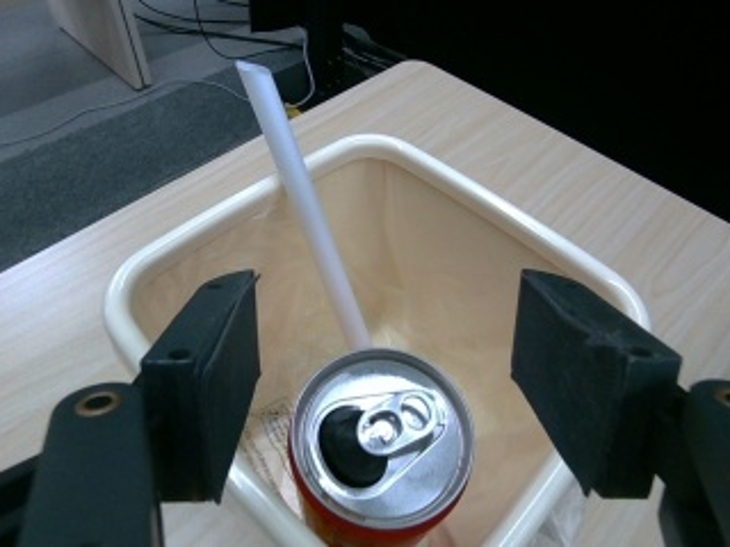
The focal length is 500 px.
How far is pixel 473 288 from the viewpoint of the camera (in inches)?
10.02

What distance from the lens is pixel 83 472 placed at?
52mm

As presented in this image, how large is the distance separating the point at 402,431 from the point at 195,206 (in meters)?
0.313

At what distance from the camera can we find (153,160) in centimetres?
132.3

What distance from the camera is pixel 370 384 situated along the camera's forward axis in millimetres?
153

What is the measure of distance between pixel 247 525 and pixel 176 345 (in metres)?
0.232

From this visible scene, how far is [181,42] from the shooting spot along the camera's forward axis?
1684mm

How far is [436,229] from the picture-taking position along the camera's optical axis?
0.810 ft

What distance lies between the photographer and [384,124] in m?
0.482

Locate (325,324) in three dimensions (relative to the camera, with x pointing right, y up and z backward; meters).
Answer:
(-0.025, -0.032, -0.312)

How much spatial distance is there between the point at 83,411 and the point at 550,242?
0.184m

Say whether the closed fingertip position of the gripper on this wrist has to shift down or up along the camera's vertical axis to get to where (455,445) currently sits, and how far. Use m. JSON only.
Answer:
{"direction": "down", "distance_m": 0.042}

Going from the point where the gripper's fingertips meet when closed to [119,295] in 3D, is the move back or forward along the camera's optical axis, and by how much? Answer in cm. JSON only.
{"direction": "forward", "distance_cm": 5.2}

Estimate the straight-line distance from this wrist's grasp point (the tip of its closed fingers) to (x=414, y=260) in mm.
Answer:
162

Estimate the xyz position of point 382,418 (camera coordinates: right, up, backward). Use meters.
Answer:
(0.005, -0.043, -0.147)

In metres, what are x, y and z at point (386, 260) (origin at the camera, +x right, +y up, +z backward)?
(0.012, 0.007, -0.288)

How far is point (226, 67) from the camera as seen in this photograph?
161.3 cm

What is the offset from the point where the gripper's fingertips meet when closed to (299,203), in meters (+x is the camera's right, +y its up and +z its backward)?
(-0.034, 0.037, -0.094)

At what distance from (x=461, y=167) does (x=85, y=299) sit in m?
0.325

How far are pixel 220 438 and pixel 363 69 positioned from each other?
1646 millimetres

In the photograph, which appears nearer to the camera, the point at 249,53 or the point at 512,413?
the point at 512,413

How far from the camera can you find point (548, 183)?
0.447 metres

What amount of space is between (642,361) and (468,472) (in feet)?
0.270

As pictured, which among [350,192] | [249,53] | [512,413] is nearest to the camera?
[350,192]

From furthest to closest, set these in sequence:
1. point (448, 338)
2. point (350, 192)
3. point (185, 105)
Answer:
point (185, 105) → point (448, 338) → point (350, 192)

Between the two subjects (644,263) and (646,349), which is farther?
(644,263)

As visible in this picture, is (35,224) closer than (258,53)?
Yes
